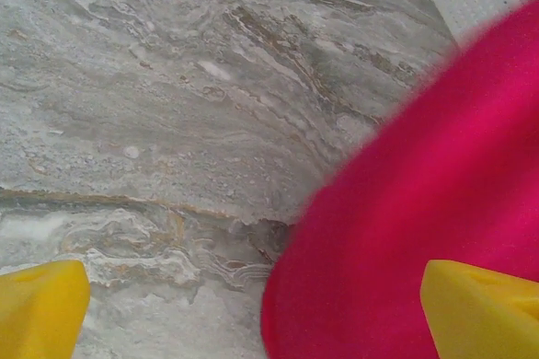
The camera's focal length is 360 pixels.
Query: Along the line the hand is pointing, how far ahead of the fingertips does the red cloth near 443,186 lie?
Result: 76 millimetres
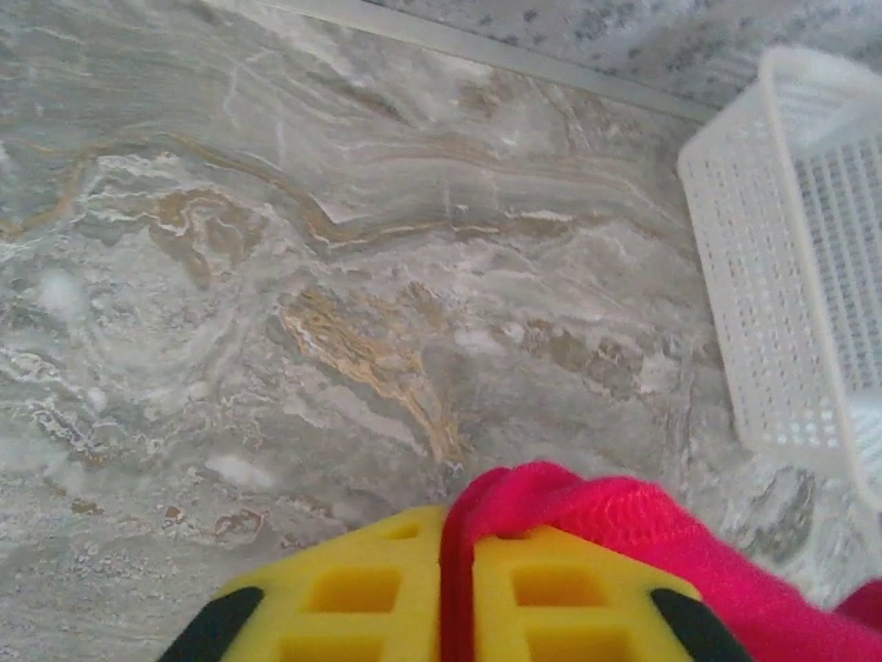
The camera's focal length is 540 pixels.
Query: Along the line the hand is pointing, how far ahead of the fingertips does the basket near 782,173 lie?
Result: 324 millimetres
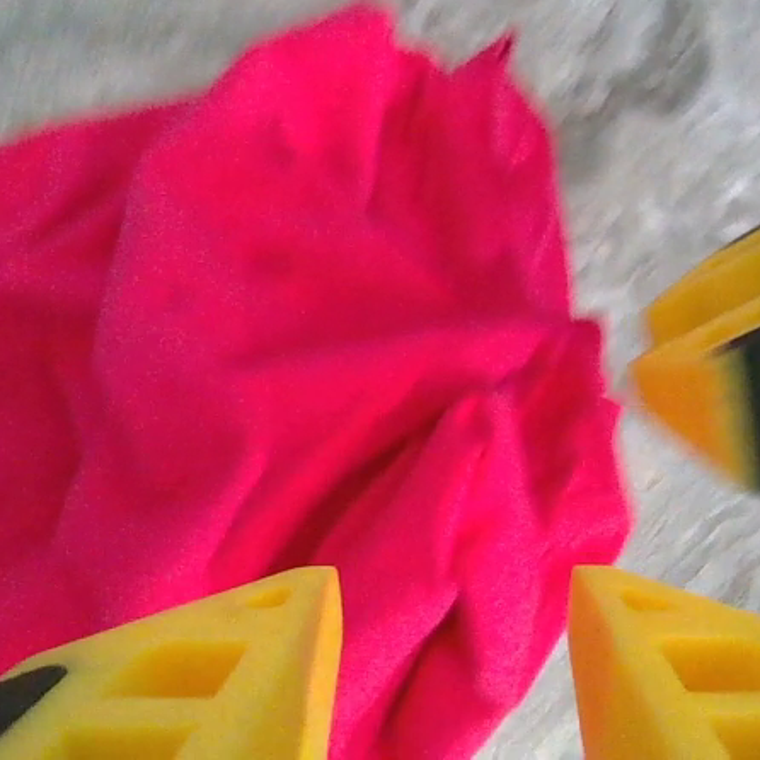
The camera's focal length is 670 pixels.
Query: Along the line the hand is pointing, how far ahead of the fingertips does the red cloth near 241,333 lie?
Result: 93 millimetres
